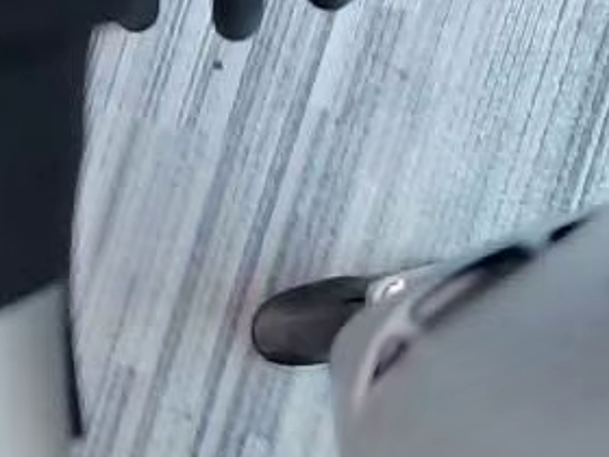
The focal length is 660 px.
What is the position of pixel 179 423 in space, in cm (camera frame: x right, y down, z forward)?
(-11.6, 18.2, 61.6)

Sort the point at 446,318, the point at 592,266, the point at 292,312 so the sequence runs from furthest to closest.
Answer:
the point at 292,312 > the point at 446,318 > the point at 592,266

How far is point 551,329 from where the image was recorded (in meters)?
0.17

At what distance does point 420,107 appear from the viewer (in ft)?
2.01

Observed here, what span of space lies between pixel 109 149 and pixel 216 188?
0.12 meters

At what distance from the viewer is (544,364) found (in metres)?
0.16

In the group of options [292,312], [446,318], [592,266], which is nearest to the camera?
[592,266]

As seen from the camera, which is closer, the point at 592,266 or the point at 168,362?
the point at 592,266

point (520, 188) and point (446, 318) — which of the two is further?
point (520, 188)

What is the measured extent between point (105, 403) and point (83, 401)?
23 millimetres

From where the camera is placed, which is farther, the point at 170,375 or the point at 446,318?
the point at 170,375

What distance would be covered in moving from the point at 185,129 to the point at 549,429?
0.53 meters

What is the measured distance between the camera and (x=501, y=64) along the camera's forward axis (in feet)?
2.00

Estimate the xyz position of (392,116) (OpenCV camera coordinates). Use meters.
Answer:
(0.076, -0.101, 0.616)

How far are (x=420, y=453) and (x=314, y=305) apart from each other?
37.2 centimetres

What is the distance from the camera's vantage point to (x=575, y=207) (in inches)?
23.44

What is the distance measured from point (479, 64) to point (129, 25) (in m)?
0.58

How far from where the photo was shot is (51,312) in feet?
0.19

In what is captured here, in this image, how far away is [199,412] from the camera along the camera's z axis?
2.020ft

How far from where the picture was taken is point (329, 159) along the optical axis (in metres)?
0.62

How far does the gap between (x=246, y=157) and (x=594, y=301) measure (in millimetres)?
487

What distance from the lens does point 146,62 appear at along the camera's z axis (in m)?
0.65

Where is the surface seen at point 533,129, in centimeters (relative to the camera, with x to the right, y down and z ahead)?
(18.4, -8.4, 60.2)
